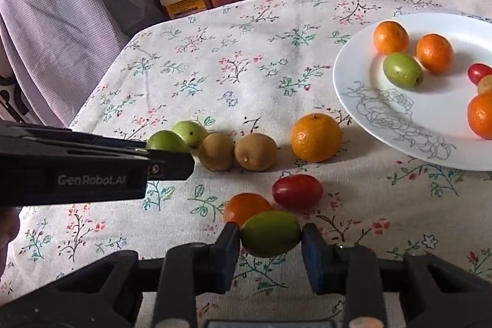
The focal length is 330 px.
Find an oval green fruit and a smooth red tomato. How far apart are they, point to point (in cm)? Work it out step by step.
Oval green fruit: at (269, 234), depth ≈ 13.3 cm
Smooth red tomato: at (294, 192), depth ≈ 19.5 cm
Gap across the image ≈ 1.8 cm
Depth gap = 19.5 − 13.3 = 6.2 cm
Total distance = √(gap across the image² + depth gap²) = √(1.8² + 6.2²) = 6.5 cm
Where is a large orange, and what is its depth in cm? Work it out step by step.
Location: (316, 134)
Edge pixels: (290, 137), (341, 137)
Span in the image = 341 − 290 = 51 px
True span ≈ 3.4 cm
Depth = focal length × true span / span in the image = 330 × 3.4 / 51 = 22.0 cm
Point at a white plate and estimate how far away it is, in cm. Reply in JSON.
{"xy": [424, 124], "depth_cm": 21.6}
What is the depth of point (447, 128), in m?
0.208
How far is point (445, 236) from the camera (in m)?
0.164
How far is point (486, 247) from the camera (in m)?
0.150
